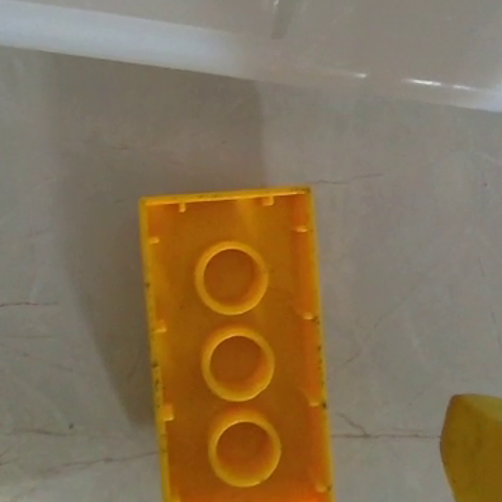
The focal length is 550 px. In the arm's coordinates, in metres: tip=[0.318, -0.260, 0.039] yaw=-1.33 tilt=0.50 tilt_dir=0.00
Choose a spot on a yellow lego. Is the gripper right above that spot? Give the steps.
Yellow lego: pixel (239, 364)
Where the gripper would land: (196, 409)
Offset right in the image ≈ 0.008 m
Offset up in the image ≈ 0.008 m
Image right, in the arm's axes = (cos(yaw), sin(yaw)) = (cos(-1.33), sin(-1.33)) = (0.238, -0.971)
Image up, in the arm's axes = (-sin(yaw), cos(yaw)) = (0.971, 0.238)
Move = offset right * image right + offset up * image up = 0.008 * (0.238, -0.971) + 0.008 * (0.971, 0.238) = (0.010, -0.006) m
New position = tip + move = (0.318, -0.260) + (0.010, -0.006) = (0.328, -0.266) m
Length of the move = sqrt(0.010^2 + (-0.006)^2) = 0.012 m
Lined up (within 0.02 m)? 0.012 < 0.02, so yes
